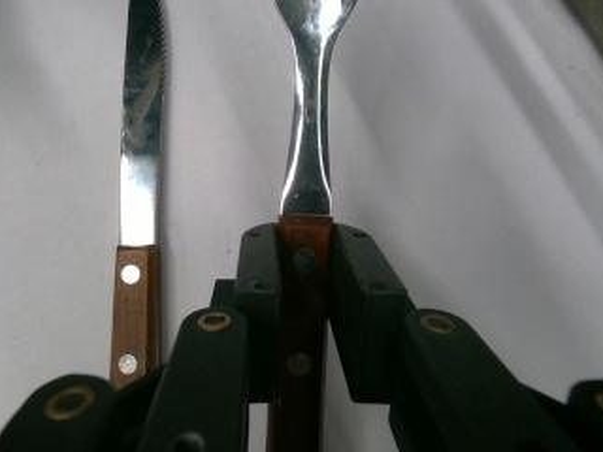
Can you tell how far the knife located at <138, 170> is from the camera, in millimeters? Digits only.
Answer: 135
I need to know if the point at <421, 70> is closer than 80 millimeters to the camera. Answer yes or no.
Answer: No.
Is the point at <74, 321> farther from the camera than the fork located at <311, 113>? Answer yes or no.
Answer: Yes.
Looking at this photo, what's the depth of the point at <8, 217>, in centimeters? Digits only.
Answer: 13
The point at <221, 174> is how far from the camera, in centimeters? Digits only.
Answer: 14
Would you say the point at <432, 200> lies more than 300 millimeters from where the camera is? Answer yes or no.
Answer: No.
